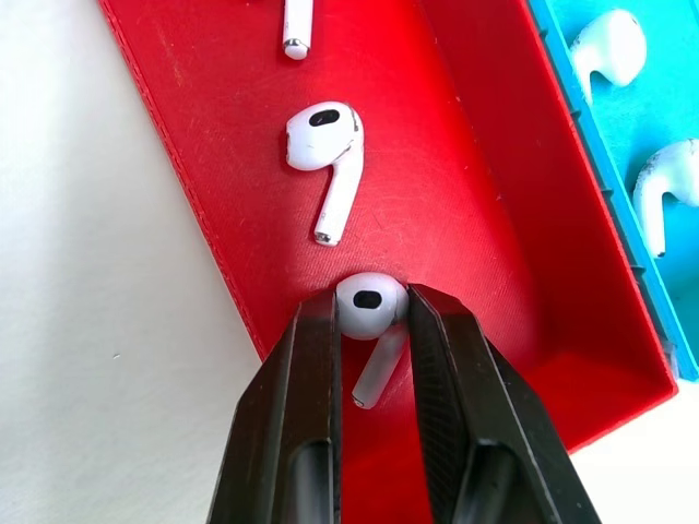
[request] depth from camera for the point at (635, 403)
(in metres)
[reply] ~0.09 metres.
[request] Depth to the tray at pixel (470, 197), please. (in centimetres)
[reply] ~12 centimetres.
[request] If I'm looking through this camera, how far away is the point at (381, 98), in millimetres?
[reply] ~112 millimetres.
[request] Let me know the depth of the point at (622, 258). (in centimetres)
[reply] ~9 centimetres.
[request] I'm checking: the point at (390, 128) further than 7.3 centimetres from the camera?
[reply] Yep.
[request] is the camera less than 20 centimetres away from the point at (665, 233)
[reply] Yep.
